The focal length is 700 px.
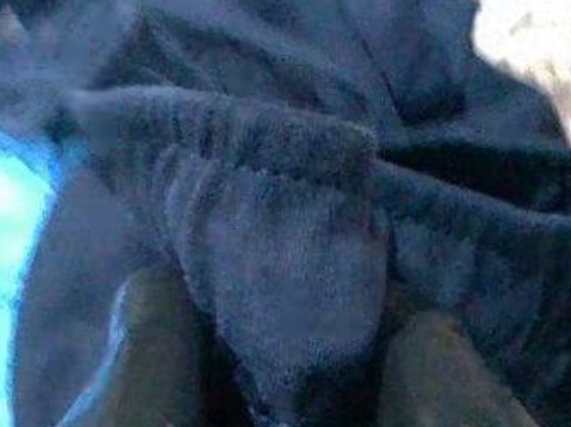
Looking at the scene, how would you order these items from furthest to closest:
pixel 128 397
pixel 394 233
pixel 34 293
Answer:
1. pixel 34 293
2. pixel 394 233
3. pixel 128 397

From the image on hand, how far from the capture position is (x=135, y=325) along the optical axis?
2.72 inches

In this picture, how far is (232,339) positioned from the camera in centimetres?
7.5

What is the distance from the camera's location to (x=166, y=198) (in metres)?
0.08

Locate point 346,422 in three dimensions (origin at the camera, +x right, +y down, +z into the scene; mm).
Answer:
(7, 23, 75)

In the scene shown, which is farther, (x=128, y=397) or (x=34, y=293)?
(x=34, y=293)

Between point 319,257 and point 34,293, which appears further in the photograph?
point 34,293

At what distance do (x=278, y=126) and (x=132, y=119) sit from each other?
1.8cm

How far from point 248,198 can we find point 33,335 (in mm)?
81

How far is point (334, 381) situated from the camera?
7.3 centimetres

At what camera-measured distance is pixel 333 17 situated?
22.1 centimetres

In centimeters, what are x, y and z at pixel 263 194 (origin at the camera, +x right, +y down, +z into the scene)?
(-0.3, -0.2, 7.5)

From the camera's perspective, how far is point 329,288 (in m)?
0.07

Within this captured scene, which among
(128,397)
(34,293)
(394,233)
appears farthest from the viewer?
(34,293)

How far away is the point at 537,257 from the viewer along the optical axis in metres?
0.10

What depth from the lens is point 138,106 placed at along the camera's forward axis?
7.8 cm

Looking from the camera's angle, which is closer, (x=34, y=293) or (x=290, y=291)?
(x=290, y=291)

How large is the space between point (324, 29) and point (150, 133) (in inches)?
5.74

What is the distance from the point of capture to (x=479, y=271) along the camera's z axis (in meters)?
0.10

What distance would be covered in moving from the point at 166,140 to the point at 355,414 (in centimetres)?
3.7

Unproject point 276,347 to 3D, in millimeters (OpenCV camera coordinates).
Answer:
(-1, 14, 73)

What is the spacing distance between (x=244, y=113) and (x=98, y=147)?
21mm
